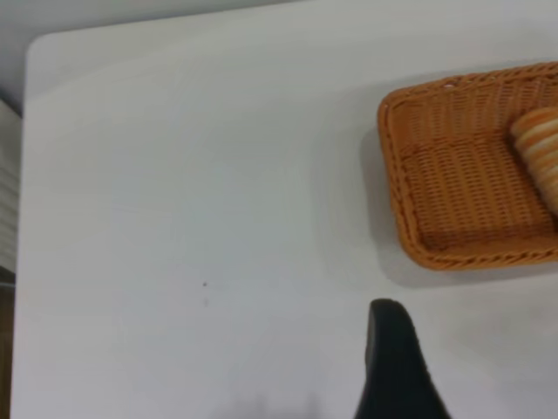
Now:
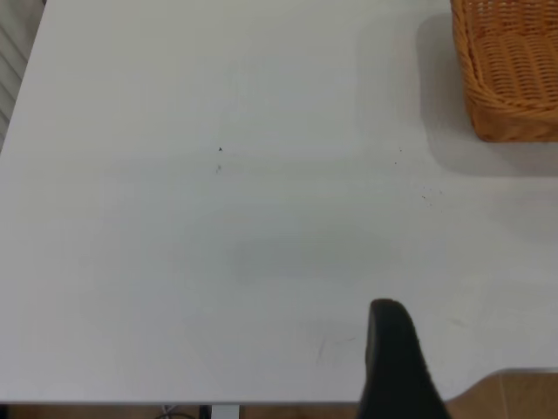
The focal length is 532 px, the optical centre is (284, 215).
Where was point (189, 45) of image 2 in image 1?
[163, 179]
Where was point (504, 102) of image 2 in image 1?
[432, 259]
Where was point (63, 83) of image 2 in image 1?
[55, 230]
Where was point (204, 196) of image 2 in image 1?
[195, 330]
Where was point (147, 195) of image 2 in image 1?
[146, 335]
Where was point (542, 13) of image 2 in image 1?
[469, 126]
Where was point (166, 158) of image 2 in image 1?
[158, 296]
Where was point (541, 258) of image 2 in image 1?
[474, 361]
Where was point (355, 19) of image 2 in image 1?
[307, 137]
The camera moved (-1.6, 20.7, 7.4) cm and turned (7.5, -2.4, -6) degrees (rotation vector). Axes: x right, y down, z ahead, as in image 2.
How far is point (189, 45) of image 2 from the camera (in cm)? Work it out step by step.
Match in image 1: (163, 179)
Lens distortion: small
Corrected for the turn = (163, 179) rotated by (-7.5, 2.4, 6) degrees = (187, 237)
Disparity in y = 237 - 45 = 192 px
Pixels from centre = 237 - 215 = 22 px
Depth = (focal length * move down - pixels from centre * move ahead) / disparity = (532 * 20.7 - 22 * 7.4) / 192 = (11012.4 - 162.8) / 192 = 10849.6 / 192 = 56.5 cm
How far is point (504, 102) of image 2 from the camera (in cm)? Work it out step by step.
Match in image 1: (432, 259)
Lens distortion: small
Corrected for the turn = (432, 259) rotated by (-7.5, 2.4, 6) degrees = (450, 348)
Disparity in y = 348 - 102 = 246 px
Pixels from centre = 348 - 215 = 133 px
Depth = (focal length * move down - pixels from centre * move ahead) / disparity = (532 * 20.7 - 133 * 7.4) / 246 = (11012.4 - 984.2) / 246 = 10028.2 / 246 = 40.8 cm
